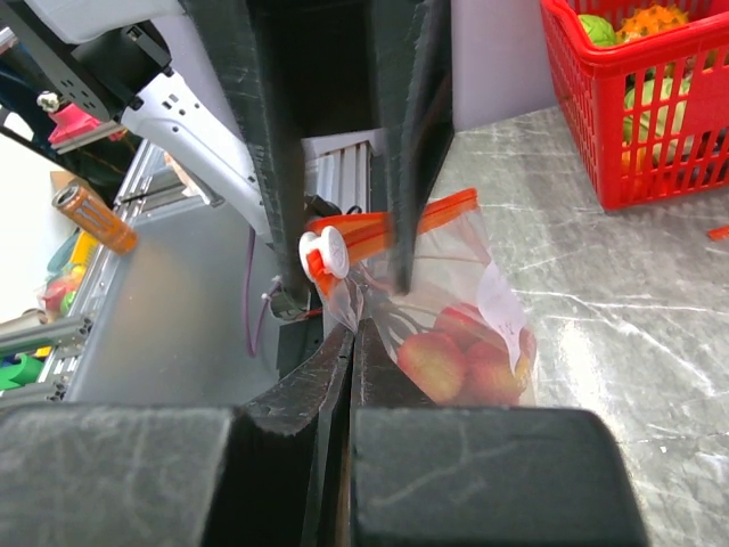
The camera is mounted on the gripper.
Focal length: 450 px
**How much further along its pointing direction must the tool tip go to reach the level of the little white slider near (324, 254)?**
Approx. 0.3in

